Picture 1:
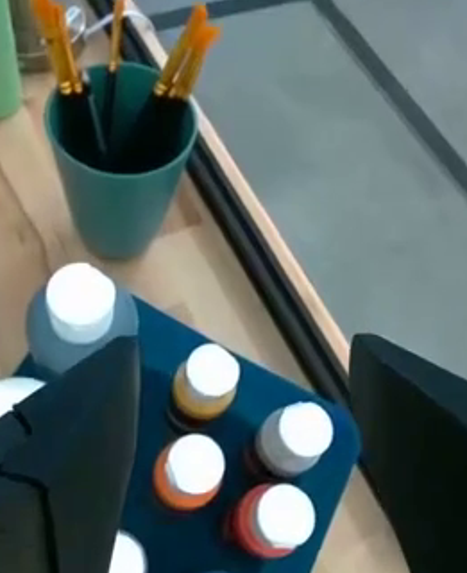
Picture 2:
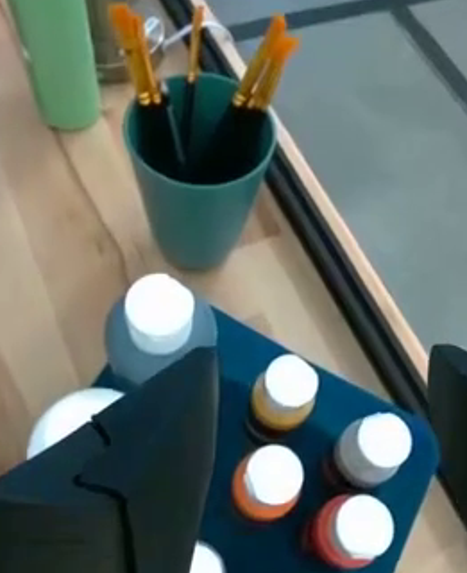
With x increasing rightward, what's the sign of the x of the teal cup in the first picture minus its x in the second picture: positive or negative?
Negative
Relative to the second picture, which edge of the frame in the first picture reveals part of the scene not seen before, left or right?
Right
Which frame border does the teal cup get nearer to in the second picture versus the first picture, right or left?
Right
